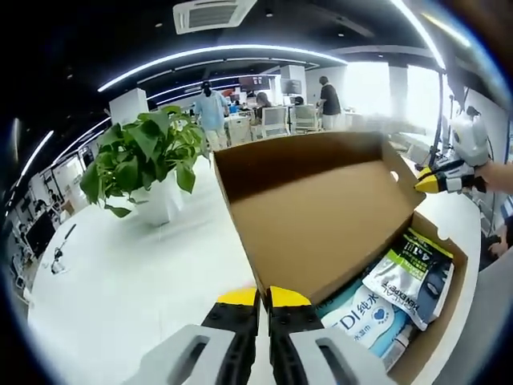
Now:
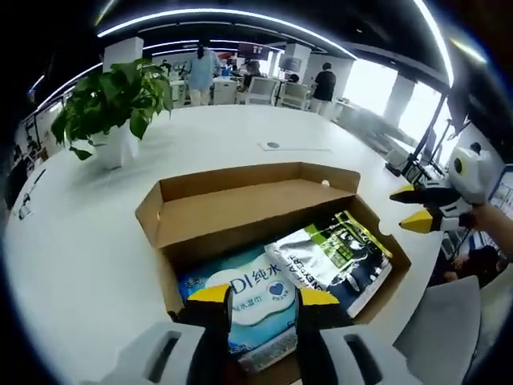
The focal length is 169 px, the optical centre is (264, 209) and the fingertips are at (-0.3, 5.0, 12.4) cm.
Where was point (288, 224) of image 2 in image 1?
[375, 256]
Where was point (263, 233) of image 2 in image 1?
[359, 270]
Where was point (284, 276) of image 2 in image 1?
[383, 301]
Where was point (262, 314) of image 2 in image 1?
[373, 338]
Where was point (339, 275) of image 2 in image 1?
[422, 286]
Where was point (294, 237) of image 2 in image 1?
[382, 266]
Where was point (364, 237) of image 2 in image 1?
[429, 247]
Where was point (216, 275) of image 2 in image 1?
[326, 318]
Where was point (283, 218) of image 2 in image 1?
[373, 253]
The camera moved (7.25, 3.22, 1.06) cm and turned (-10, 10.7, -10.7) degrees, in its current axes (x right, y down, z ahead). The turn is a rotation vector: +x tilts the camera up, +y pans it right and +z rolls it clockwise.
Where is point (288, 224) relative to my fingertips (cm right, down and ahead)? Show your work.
In image 1: (375, 256)
Lens distortion: too large to triangulate
Depth ≈ 21.0 cm
Right of the camera = (x − centre x) × depth / focal length = (288 − 264) × 21.0 / 169 = 3.0 cm
Down from the camera = (y − centre y) × depth / focal length = (224 − 209) × 21.0 / 169 = 1.9 cm
Offset = (right, down, depth) − fingertips = (3.0, 1.9, 21.0) − (-0.3, 5.0, 12.4) = (3.3, -3.1, 8.6) cm
Would the fingertips close on that exact spot? no
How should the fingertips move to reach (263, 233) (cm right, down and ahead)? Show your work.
In image 1: (359, 270)
Lens distortion: too large to triangulate
Depth ≈ 19.8 cm
Right of the camera = (x − centre x) × depth / focal length = (263 − 264) × 19.8 / 169 = -0.1 cm
Down from the camera = (y − centre y) × depth / focal length = (233 − 209) × 19.8 / 169 = 2.8 cm
Offset = (right, down, depth) − fingertips = (-0.1, 2.8, 19.8) − (-0.3, 5.0, 12.4) = (0.2, -2.2, 7.4) cm
Would the fingertips close on that exact spot? no
